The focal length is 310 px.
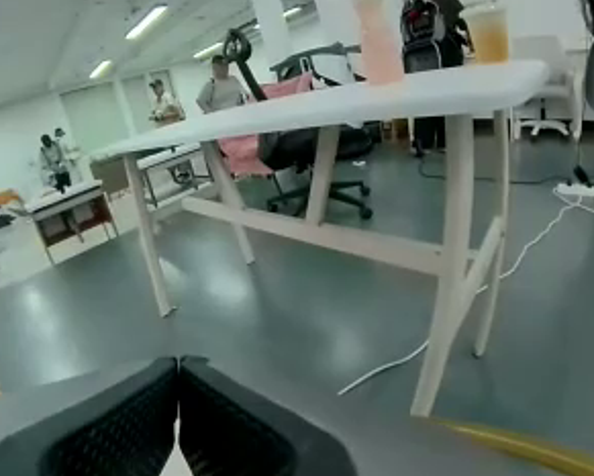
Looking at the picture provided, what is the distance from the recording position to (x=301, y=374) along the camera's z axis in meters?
0.902

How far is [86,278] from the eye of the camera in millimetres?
1528

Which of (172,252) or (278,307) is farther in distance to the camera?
(172,252)

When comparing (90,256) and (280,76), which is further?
(280,76)

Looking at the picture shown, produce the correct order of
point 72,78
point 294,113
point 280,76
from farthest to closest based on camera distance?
point 72,78
point 280,76
point 294,113

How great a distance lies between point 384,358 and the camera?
0.924 meters

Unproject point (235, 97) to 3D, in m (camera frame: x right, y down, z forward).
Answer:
(-0.599, -1.536, 3.136)

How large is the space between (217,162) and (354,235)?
1.490ft

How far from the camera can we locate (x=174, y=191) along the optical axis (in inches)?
98.21

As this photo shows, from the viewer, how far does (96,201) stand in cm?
198.2

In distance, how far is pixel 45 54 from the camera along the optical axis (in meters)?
3.054

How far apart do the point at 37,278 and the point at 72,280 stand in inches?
14.89

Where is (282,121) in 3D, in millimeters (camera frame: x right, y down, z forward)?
(-10, -116, 302)

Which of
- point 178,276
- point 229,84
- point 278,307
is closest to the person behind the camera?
point 278,307

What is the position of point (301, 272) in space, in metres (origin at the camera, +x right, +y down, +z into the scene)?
(0.019, 0.149, 1.374)

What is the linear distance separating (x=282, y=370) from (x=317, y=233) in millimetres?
445

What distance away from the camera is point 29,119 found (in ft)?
11.846

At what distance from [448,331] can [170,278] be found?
132.4 centimetres

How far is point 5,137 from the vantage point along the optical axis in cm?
338.4

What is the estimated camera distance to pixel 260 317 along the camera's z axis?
1.147 meters

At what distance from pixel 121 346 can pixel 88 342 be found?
17.4 cm

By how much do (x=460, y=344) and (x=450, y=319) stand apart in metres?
0.649

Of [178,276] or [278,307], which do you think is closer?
[278,307]
